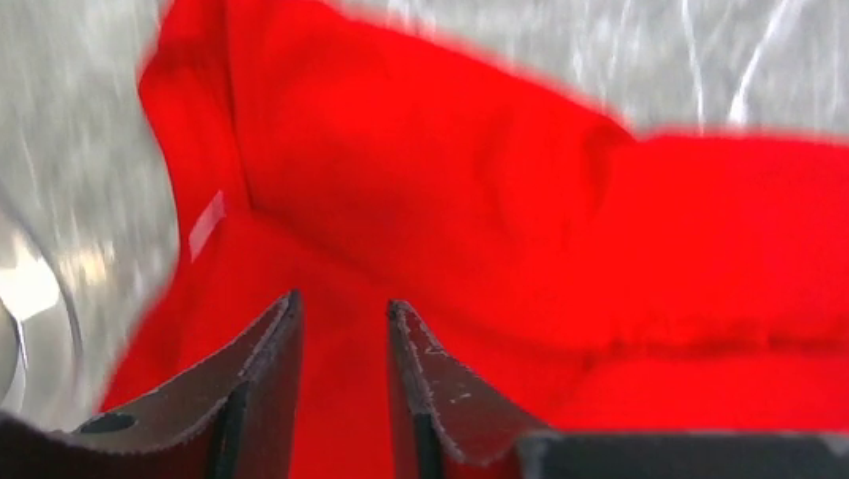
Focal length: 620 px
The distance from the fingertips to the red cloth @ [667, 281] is twenty-one centimetres.
